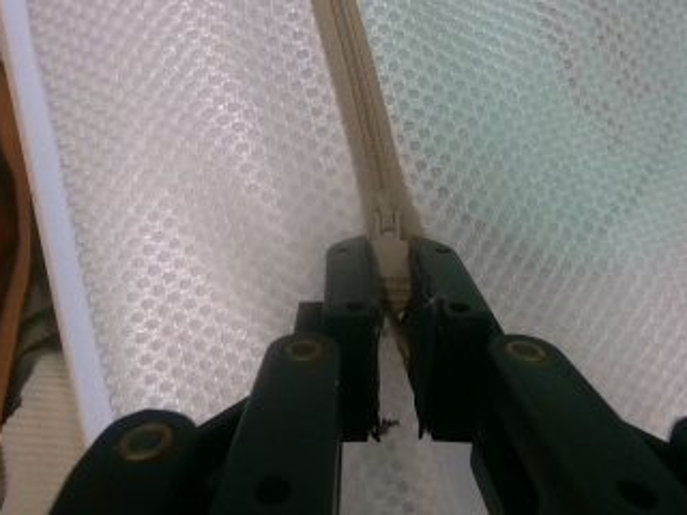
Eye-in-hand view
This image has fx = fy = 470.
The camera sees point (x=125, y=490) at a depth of 5 cm.
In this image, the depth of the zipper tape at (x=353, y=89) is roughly 12 cm.
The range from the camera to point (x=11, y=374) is 19 cm.
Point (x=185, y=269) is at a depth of 13 cm.
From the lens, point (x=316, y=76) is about 13 cm away.
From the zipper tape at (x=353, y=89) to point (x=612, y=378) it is 11 cm.
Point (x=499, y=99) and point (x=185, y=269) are 11 cm apart.
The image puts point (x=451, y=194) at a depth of 14 cm.
